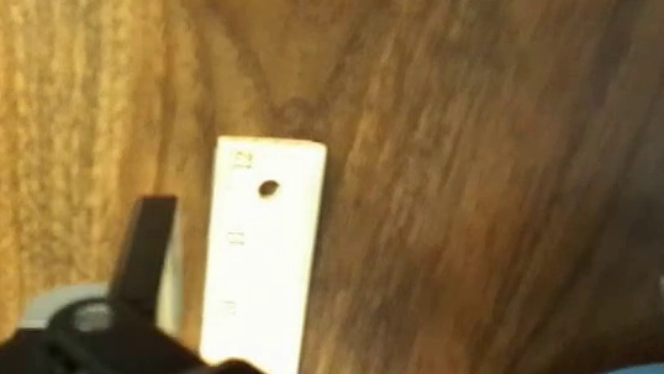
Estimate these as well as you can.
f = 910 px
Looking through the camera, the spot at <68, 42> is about 0.240 metres away.
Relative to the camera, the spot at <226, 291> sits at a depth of 0.282 metres.
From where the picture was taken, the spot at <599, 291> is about 0.304 metres away.
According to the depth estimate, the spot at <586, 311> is 0.307 metres from the camera.
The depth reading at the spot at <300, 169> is 0.265 metres.
